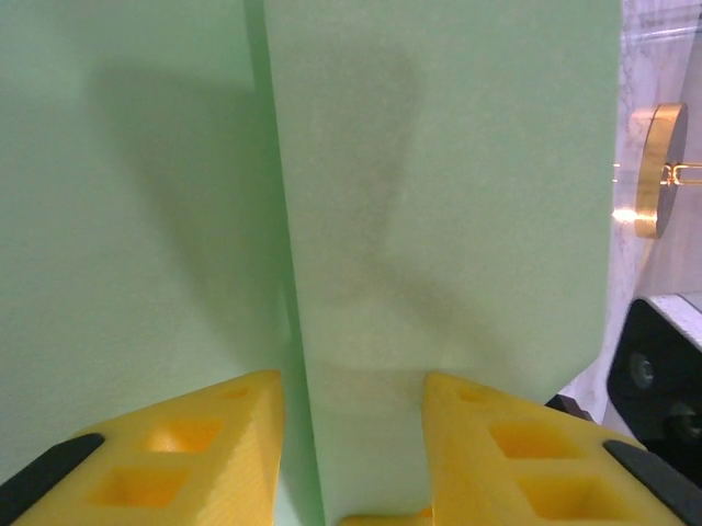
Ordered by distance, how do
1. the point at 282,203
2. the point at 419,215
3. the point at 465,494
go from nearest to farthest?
1. the point at 465,494
2. the point at 419,215
3. the point at 282,203

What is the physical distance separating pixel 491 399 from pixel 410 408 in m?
0.032

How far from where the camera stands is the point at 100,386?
0.083 m

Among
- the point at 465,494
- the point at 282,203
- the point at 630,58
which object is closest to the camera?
the point at 465,494

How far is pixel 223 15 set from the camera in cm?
8.8

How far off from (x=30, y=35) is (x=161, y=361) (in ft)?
0.206

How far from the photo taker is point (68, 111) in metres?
0.071

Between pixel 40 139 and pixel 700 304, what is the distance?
0.153 meters

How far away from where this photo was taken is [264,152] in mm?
102

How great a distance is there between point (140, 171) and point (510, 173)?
0.240 feet

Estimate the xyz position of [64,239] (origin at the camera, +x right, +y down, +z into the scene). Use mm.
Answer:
(-50, -4, 74)

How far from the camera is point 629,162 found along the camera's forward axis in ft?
1.337

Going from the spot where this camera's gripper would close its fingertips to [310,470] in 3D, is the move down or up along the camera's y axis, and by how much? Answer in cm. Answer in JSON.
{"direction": "down", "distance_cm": 3.7}

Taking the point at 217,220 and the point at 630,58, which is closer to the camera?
the point at 217,220

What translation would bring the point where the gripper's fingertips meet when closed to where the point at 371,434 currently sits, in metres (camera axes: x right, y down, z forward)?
(0.004, 0.014, 0.012)

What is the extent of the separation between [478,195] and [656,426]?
86mm

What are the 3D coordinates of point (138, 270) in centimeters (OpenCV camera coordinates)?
(-4.2, 0.2, 8.5)

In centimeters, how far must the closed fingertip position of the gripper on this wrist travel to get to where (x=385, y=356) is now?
1.1

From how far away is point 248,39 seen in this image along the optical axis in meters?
0.093

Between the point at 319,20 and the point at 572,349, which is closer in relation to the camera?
the point at 319,20

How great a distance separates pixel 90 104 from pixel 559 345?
0.360ft

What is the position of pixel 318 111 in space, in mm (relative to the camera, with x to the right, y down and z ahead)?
(-6, -28, 80)

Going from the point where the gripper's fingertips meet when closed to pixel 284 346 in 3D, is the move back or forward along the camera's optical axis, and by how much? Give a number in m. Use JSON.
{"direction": "forward", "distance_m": 0.022}

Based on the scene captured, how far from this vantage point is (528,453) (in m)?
0.070

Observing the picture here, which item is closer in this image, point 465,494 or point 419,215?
point 465,494

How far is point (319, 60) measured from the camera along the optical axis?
0.078 m

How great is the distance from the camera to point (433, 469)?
0.084 m
